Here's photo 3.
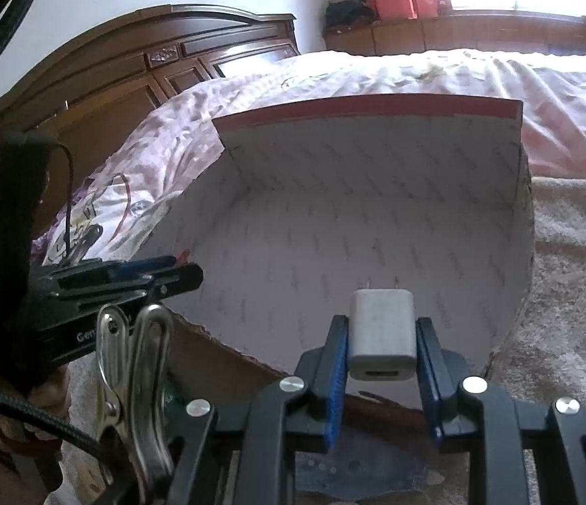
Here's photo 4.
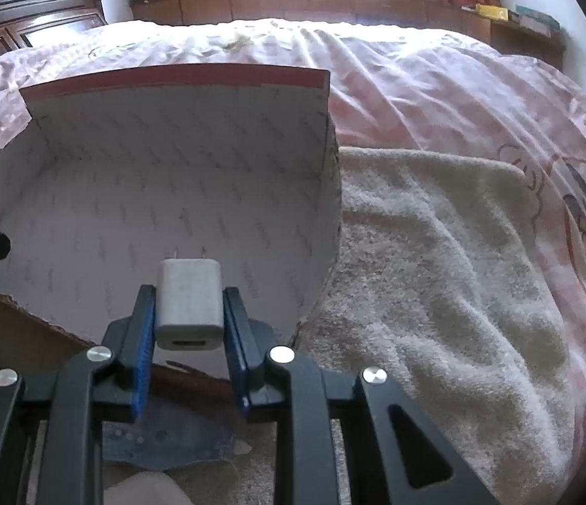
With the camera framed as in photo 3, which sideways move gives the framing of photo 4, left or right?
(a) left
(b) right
b
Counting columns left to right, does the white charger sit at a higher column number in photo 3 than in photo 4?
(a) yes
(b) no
a
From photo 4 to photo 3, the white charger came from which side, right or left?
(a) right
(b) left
b
